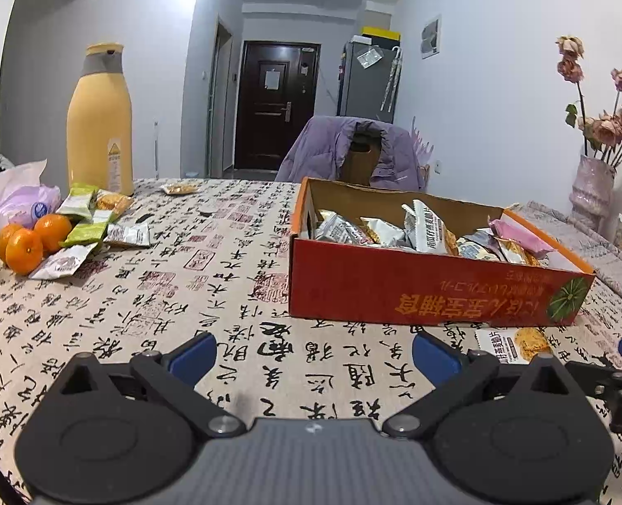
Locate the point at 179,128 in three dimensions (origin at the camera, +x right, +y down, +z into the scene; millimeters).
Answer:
(-1176, -1114, 2409)

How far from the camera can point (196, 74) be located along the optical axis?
98.94 inches

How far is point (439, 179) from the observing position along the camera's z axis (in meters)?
1.874

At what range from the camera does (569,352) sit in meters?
0.215

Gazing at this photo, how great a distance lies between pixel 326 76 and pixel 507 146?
12.604 feet

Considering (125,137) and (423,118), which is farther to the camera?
(423,118)

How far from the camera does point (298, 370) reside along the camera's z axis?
0.197 m

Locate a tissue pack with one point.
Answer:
(19, 199)

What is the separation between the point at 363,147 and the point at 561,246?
1060 millimetres

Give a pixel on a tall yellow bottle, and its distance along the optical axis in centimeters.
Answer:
(100, 121), 41.2 centimeters

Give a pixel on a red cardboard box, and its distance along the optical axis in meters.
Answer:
(433, 292), 0.234 meters

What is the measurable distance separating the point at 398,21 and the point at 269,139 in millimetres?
2675

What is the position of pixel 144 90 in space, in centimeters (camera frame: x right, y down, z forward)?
(-151.2, -148.0, 221.2)

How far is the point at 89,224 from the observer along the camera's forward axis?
0.327 metres

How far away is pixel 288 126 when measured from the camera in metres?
4.519

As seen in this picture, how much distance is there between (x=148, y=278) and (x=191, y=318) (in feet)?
0.275

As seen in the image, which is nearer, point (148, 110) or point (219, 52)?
point (148, 110)

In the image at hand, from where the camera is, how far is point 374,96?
2806 mm

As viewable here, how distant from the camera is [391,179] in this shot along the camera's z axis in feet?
4.001

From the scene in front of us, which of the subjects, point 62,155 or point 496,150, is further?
point 62,155
